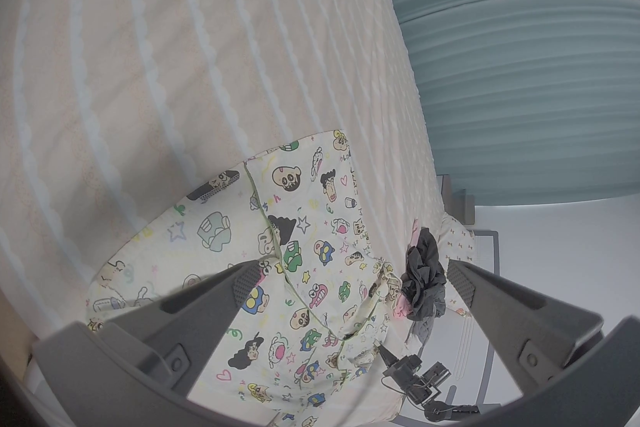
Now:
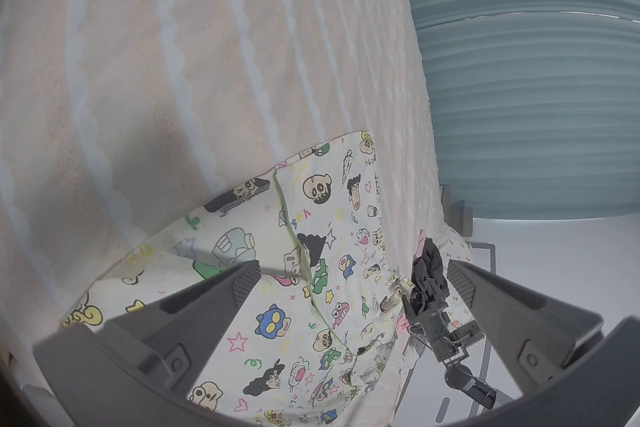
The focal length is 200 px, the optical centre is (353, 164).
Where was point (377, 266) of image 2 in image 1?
[359, 254]
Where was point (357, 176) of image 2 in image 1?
[331, 171]
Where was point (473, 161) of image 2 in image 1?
[470, 149]
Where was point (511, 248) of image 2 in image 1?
[514, 235]
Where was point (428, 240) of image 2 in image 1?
[424, 229]
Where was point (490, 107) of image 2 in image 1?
[482, 94]
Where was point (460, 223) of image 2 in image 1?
[462, 212]
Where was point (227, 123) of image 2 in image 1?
[204, 137]
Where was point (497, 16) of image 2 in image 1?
[480, 3]
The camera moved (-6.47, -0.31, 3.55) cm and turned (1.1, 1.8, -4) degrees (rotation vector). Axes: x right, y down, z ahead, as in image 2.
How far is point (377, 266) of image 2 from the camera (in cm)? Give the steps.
Same point in image 1: (359, 254)
Lens distortion: too large to triangulate
Depth ≈ 39.9 cm
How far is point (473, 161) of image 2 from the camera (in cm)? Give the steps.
Same point in image 1: (470, 149)
Lens distortion: too large to triangulate
Depth ≈ 141.6 cm
